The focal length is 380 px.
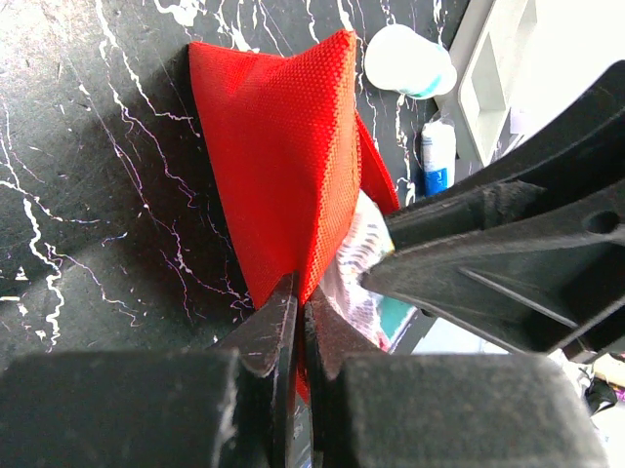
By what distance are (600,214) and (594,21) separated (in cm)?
58.4

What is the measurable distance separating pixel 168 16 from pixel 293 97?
12.1 cm

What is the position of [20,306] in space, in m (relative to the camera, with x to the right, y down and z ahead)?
(-0.122, 0.030, 0.162)

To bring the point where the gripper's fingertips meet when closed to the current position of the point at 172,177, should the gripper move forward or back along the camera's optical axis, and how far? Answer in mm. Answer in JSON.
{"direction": "forward", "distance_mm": 53}

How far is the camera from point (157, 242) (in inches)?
8.01

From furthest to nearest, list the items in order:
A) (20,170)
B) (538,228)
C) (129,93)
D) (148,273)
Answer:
(148,273)
(129,93)
(20,170)
(538,228)

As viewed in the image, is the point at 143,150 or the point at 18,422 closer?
the point at 18,422

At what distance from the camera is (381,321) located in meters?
0.164

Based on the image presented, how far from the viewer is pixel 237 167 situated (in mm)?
145

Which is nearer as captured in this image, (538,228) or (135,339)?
(538,228)

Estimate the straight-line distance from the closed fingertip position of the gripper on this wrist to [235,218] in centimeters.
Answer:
3.9

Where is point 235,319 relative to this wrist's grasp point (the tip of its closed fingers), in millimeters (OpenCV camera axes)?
(-45, 37, 109)

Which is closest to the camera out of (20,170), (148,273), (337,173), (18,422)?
(18,422)

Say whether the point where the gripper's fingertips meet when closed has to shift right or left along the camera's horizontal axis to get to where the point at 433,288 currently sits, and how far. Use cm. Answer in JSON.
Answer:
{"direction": "right", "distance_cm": 5.1}

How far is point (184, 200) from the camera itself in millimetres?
210

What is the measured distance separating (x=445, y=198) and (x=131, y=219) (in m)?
0.148

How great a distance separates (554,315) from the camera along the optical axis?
5.63 inches

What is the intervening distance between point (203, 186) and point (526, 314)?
0.172m

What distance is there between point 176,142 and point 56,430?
18.8cm

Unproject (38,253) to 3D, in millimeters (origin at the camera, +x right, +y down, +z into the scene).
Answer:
(-115, 7, 163)

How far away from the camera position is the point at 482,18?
394 millimetres

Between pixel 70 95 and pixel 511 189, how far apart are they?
7.24 inches

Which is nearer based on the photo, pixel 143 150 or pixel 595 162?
pixel 595 162

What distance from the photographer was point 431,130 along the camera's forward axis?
15.18 inches

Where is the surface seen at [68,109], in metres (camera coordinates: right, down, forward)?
(-0.100, -0.054, 0.160)

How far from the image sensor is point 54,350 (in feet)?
0.576

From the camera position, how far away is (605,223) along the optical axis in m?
0.119
